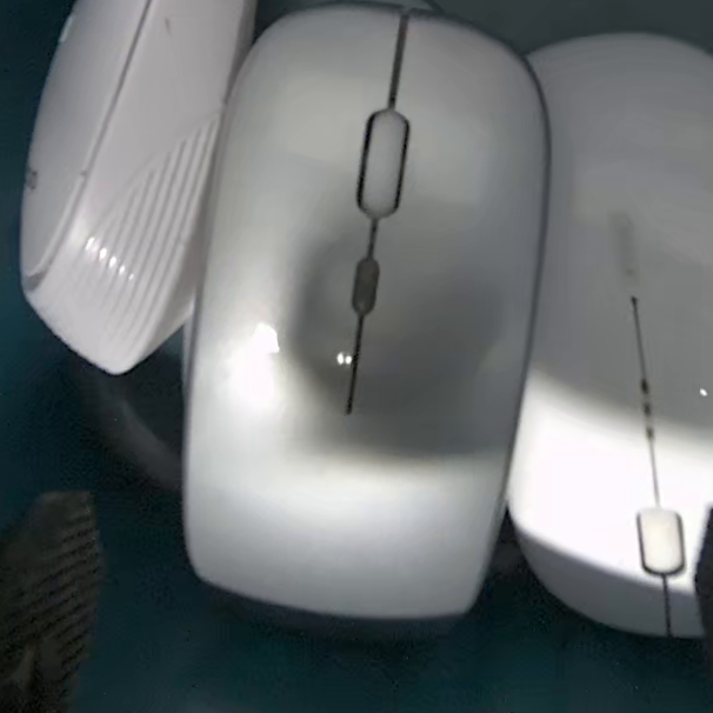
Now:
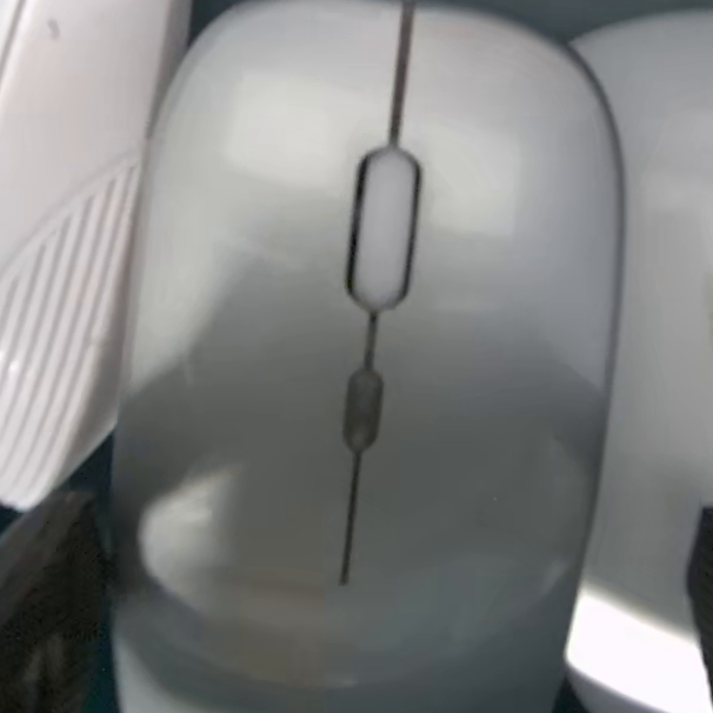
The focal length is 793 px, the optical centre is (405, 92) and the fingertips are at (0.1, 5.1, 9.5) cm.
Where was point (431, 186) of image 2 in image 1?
[416, 136]
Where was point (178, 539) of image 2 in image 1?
[233, 382]
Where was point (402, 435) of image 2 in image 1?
[393, 305]
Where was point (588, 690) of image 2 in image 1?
[526, 539]
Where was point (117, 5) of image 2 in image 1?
[207, 12]
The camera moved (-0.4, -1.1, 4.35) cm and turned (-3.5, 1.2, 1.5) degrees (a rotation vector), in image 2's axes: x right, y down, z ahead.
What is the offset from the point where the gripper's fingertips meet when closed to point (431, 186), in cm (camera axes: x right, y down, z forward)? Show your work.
Match in image 1: (416, 136)
Lens distortion: small
With the camera's turn undone = (416, 136) rotated by (3.5, -1.2, -1.5) degrees = (400, 87)
Shift in y = 87 − 186 = -99 px
Pixels from centre = 87 − 92 = -5 px
Depth = (focal length × move down − pixels from centre × move ahead) / shift = (793 × (-1.1) − (-5) × 4.35) / (-99) = (-872.3 − (-21.75)) / (-99) = -850.55 / (-99) = 8.6 cm
Right of the camera = (x − centre x) × depth / focal length = (431 − 405) × 8.6 / 793 = 0.3 cm
Down from the camera = (y − centre y) × depth / focal length = (186 − 92) × 8.6 / 793 = 1.0 cm
Offset = (right, down, depth) − fingertips = (0.3, 1.0, 8.6) − (0.1, 5.1, 9.5) = (0.2, -4.1, -0.9) cm
Between the fingers? no
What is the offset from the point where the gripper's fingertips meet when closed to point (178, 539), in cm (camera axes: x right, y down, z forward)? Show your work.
Match in image 1: (233, 382)
Lens distortion: small
With the camera's turn undone = (233, 382) rotated by (3.5, -1.2, -1.5) degrees = (226, 334)
Shift in y = 334 − 539 = -205 px
Pixels from centre = 334 − 92 = 242 px
Depth = (focal length × move down − pixels from centre × move ahead) / shift = (793 × (-1.1) − 242 × 4.35) / (-205) = (-872.3 − 1052.7) / (-205) = -1925 / (-205) = 9.4 cm
Right of the camera ≈ -2.7 cm
Down from the camera ≈ 4.9 cm
Offset = (right, down, depth) − fingertips = (-2.7, 4.9, 9.4) − (0.1, 5.1, 9.5) = (-2.8, -0.2, -0.1) cm
Between the fingers? maybe
